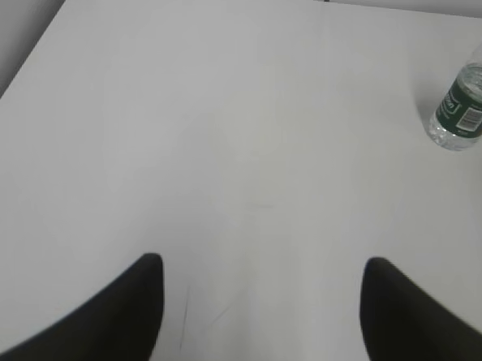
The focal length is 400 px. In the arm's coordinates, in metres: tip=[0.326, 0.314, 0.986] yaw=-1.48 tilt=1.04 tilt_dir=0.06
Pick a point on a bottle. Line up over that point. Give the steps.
Bottle: pixel (475, 97)
Spot straight below the gripper: below the picture
Error right in the picture ≈ 0.227 m
Error up in the picture ≈ 0.268 m
Picture right, in the arm's axes = (cos(yaw), sin(yaw)) = (cos(-1.48), sin(-1.48)) = (0.091, -0.996)
Picture up, in the arm's axes = (-sin(yaw), cos(yaw)) = (0.996, 0.091)
Move = error right · picture right + error up · picture up = 0.227 · (0.091, -0.996) + 0.268 · (0.996, 0.091) = (0.288, -0.202) m
Goal = tip + move = (0.326, 0.314) + (0.288, -0.202) = (0.614, 0.112) m
Distance to move = √(0.288² + (-0.202)²) = 0.352 m
Lined up before the move (within 0.02 m)? 0.352 ≥ 0.02, so no
